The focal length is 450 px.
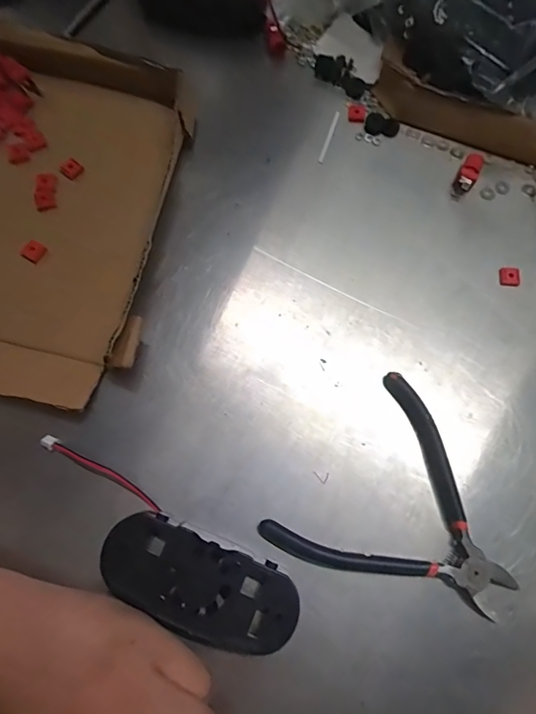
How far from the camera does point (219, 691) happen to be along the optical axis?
0.27 metres

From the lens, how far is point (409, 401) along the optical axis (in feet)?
0.97

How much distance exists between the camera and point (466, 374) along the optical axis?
308 mm

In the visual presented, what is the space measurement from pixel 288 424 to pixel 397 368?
85 millimetres

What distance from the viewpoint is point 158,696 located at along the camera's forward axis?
0.660 ft

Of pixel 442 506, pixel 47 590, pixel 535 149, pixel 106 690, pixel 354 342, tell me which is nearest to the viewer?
pixel 106 690

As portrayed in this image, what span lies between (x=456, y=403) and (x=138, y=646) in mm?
234

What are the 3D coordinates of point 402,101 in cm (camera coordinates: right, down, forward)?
(10.7, -20.4, 35.7)

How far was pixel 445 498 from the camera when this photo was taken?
28.0 cm

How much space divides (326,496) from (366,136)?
28.2cm

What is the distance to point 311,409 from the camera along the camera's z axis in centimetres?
29.7

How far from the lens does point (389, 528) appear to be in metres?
0.28

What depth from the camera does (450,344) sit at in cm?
31.4

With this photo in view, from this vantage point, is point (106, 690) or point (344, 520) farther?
point (344, 520)

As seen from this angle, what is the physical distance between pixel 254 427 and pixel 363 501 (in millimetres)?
82

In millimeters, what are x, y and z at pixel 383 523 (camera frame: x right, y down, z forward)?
(72, 103, 277)

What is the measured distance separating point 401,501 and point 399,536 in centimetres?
2.1

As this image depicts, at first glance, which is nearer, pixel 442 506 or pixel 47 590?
pixel 47 590

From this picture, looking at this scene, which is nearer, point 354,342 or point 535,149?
point 354,342

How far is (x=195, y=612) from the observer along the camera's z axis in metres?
0.25

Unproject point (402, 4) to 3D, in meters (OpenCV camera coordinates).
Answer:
(0.107, -0.282, 0.356)

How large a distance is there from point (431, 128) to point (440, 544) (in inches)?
12.37

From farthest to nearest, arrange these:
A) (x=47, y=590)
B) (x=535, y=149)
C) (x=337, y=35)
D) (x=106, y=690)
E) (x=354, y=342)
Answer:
(x=337, y=35) → (x=535, y=149) → (x=354, y=342) → (x=47, y=590) → (x=106, y=690)
